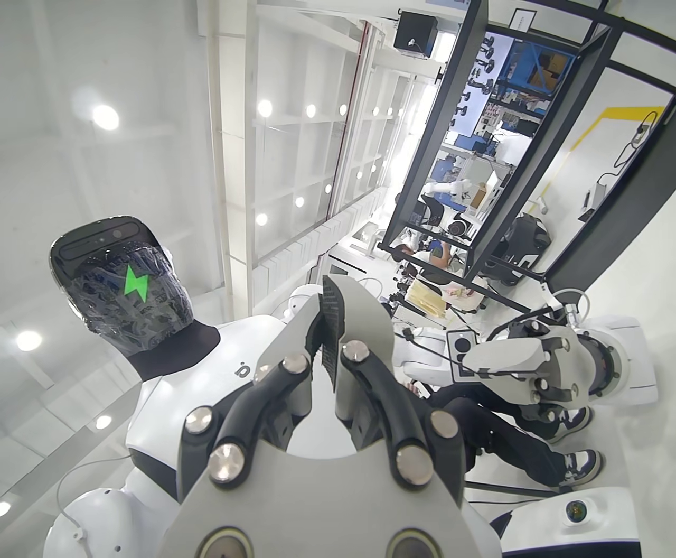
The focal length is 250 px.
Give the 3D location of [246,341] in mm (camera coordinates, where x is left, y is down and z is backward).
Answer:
(133, 102, -401)

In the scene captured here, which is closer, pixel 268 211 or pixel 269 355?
pixel 269 355

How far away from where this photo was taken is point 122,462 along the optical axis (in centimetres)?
324.2

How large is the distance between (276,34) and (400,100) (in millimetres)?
3079

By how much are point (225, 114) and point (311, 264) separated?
9.677ft

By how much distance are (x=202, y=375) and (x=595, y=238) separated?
3.418 feet

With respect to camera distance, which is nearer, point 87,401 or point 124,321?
point 124,321

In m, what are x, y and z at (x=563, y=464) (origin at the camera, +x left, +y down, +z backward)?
(-0.803, 0.643, -0.795)

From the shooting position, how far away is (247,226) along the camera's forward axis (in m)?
3.781

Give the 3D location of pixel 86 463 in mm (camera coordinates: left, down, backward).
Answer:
(3155, 2390, -2997)

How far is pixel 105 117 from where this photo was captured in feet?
7.869

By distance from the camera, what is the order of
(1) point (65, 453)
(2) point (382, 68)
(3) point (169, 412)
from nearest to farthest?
(3) point (169, 412), (1) point (65, 453), (2) point (382, 68)

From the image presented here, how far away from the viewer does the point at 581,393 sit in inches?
7.96

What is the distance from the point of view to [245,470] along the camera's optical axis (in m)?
0.054

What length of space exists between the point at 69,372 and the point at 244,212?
115.58 inches

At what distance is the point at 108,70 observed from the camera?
2.236m

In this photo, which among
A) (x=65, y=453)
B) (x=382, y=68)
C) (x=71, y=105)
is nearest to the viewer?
(x=71, y=105)

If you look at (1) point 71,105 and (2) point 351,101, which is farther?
(2) point 351,101

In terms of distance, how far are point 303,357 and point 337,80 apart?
5.731 meters

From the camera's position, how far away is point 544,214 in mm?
2175

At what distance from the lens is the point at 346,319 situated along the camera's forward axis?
3.78 inches

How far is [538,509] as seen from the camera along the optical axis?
53.7 centimetres

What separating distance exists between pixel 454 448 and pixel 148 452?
0.398 metres
